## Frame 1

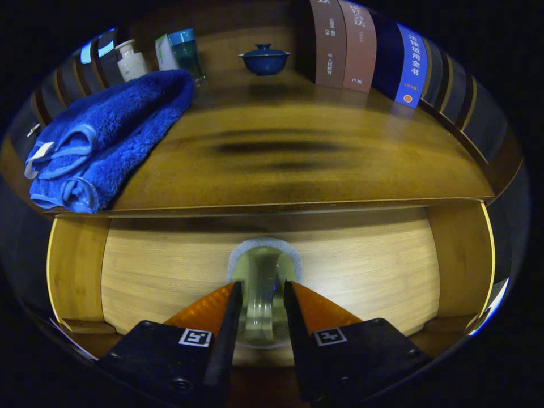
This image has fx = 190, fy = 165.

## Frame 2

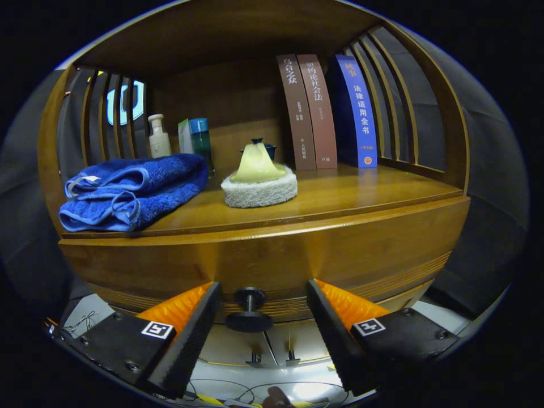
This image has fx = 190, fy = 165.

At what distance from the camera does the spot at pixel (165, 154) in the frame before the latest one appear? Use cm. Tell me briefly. Roughly 11.3 centimetres.
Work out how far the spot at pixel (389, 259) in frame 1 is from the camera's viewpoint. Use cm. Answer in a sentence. The spot at pixel (389, 259) in frame 1 sits about 17.3 centimetres away.
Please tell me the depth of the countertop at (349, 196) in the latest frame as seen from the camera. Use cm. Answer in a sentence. The countertop at (349, 196) in the latest frame sits about 15.9 centimetres away.
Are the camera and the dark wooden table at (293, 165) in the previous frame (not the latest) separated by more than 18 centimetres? nope
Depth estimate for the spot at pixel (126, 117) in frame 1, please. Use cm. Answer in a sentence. It's 8.2 centimetres away.
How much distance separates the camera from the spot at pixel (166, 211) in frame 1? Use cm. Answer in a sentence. I'd estimate 8.8 centimetres.
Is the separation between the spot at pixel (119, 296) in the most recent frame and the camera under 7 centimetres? nope
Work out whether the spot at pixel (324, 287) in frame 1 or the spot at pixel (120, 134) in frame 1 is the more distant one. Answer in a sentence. That's the spot at pixel (324, 287) in frame 1.
